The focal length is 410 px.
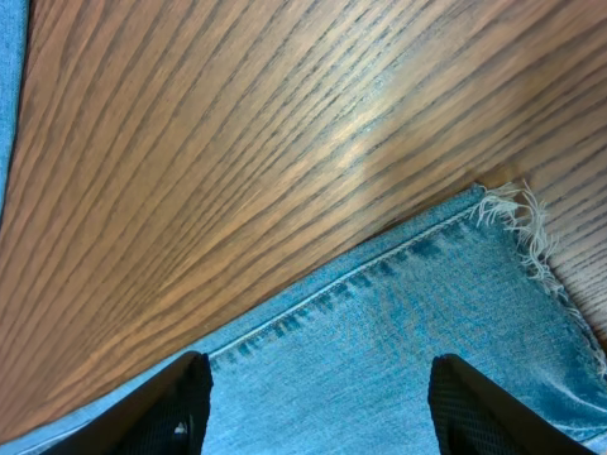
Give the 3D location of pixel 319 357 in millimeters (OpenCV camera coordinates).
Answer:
(9, 70, 221)

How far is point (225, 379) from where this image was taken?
0.25 metres

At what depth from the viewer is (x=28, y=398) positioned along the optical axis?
1.095ft

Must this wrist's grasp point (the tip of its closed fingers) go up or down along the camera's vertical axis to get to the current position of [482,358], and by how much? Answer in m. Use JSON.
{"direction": "down", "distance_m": 0.027}

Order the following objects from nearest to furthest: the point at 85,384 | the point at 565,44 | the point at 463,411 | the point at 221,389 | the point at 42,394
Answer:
the point at 463,411
the point at 565,44
the point at 221,389
the point at 85,384
the point at 42,394

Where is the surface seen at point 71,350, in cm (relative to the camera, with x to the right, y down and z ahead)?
(-16.1, 8.6, 29.0)

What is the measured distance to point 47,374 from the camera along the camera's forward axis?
312 mm

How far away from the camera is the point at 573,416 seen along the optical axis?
182 mm

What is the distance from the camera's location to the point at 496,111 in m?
0.15

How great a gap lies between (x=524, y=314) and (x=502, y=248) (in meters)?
0.03

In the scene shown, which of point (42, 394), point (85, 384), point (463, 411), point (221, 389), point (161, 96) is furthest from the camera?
point (42, 394)

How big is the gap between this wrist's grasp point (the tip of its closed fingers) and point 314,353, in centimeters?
13.0

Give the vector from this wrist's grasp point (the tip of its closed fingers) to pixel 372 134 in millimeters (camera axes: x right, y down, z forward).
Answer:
(25, -73, 73)

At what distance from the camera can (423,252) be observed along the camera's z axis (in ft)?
0.59

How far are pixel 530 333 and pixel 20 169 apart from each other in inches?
11.07

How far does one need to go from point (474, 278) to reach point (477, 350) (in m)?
0.04

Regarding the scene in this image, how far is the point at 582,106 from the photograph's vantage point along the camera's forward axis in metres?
0.14

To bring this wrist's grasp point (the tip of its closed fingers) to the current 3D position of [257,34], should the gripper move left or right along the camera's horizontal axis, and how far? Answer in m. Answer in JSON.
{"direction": "left", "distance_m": 0.022}

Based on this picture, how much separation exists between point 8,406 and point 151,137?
0.972ft

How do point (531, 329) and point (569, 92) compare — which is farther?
point (531, 329)

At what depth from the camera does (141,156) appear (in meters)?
0.21

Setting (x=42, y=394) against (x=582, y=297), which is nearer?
(x=582, y=297)

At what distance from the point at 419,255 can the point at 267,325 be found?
0.301ft

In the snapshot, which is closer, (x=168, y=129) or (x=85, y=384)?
(x=168, y=129)

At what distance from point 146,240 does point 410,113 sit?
0.15 metres

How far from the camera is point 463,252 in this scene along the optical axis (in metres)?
0.17

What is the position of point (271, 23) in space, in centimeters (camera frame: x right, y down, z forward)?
(-1.3, -8.2, 16.4)
